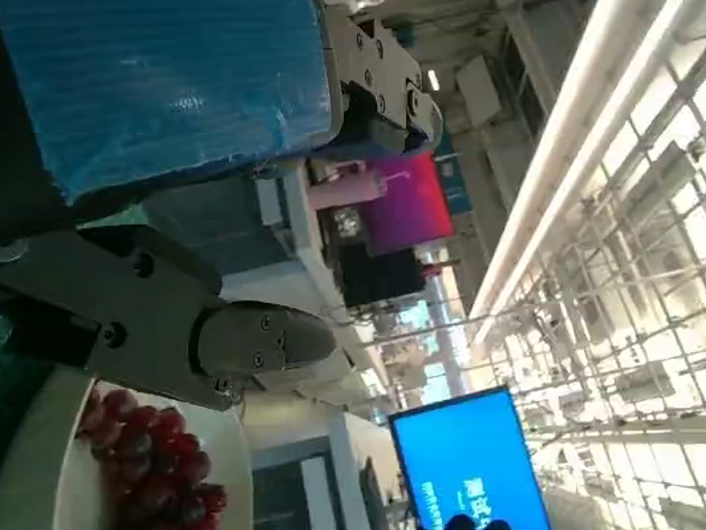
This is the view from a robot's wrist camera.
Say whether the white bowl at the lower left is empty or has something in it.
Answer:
The white bowl has fruit in it.
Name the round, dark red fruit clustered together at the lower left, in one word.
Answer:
Grapes
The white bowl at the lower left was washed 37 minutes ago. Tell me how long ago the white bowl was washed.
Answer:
The white bowl was washed 37 minutes ago.
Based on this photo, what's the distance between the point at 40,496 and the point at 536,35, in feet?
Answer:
Best guess: 14 feet.
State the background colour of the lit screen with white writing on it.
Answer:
The screen's background is bright blue.
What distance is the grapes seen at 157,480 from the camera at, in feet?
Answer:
1 foot, roughly.
